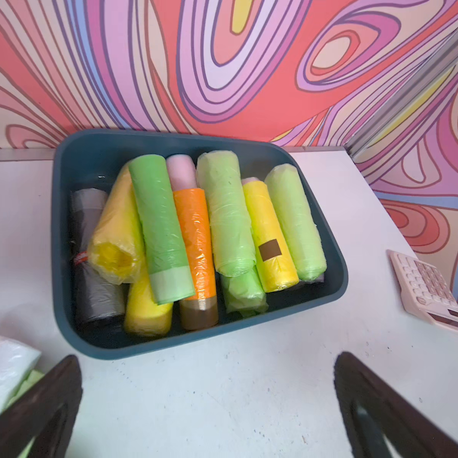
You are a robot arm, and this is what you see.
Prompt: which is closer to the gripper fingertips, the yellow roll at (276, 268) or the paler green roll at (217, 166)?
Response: The yellow roll.

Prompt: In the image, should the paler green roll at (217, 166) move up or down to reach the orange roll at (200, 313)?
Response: Down.

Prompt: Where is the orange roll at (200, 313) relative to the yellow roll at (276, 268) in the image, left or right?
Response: Left.

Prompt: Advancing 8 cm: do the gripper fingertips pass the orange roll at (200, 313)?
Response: No.

